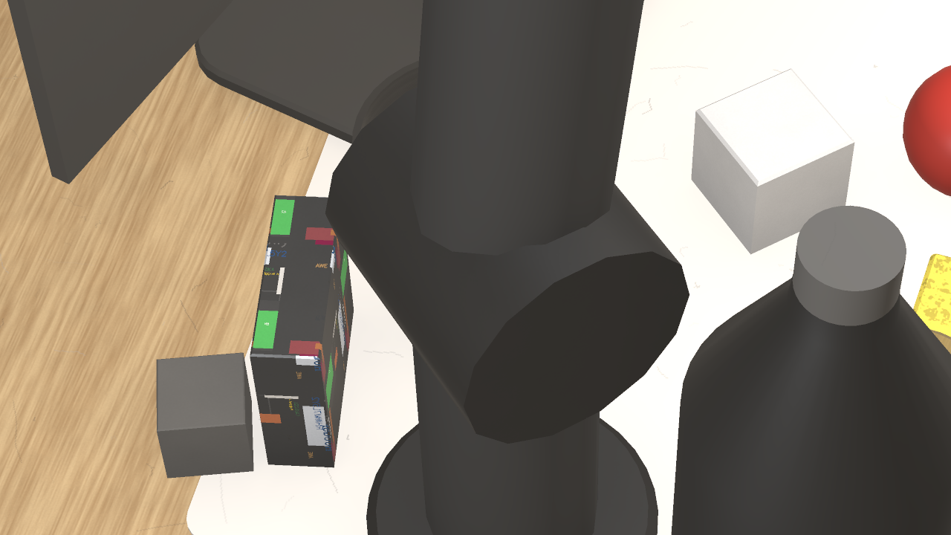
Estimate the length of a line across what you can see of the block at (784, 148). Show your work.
True size ≈ 6.9 cm
Edges: (704, 195), (835, 120)
Size in pixels = √((835 - 704)² + (195 - 120)²) = 151 px
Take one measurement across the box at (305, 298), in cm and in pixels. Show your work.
True size ≈ 11.0 cm
Edges: (285, 465), (318, 197)
Size in pixels = √((318 - 285)² + (465 - 197)²) = 270 px
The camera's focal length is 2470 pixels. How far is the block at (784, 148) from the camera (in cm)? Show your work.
Depth = focal length · true size / size in pixels = 2470 · 6.9 / 151 = 112.9 cm
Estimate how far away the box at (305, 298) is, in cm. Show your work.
Depth = focal length · true size / size in pixels = 2470 · 11.0 / 270 = 100.6 cm
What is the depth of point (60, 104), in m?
0.895
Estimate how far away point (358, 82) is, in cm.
112.8
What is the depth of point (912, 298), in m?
1.057
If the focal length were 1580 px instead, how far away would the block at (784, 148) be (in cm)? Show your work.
Depth = focal length · true size / size in pixels = 1580 · 6.9 / 151 = 72.2 cm
